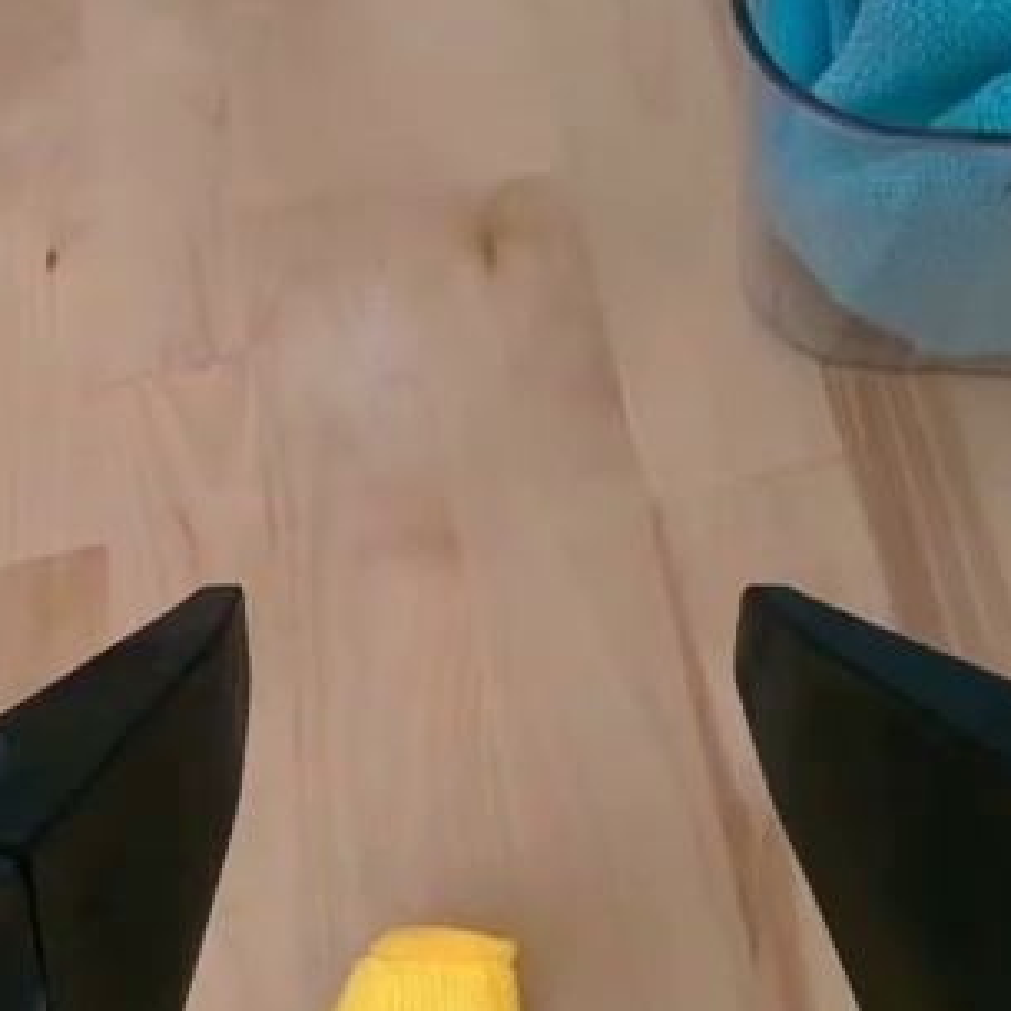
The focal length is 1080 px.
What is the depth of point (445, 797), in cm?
24.5
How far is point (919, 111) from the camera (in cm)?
18.5
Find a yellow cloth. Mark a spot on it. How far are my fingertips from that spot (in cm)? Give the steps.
Where the fingertips would meet: pixel (498, 655), depth ≈ 11.0 cm
Yellow cloth: pixel (432, 986), depth ≈ 21.2 cm
Ahead = object depth - fingertip depth = 21.2 - 11.0 = 10.2 cm
Right of the fingertips ≈ -0.4 cm
Down from the fingertips ≈ 8.3 cm
Total distance = √(ahead² + right² + down²) = √(10.2² + (-0.4)² + 8.3²) = 13.2 cm
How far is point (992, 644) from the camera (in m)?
0.230
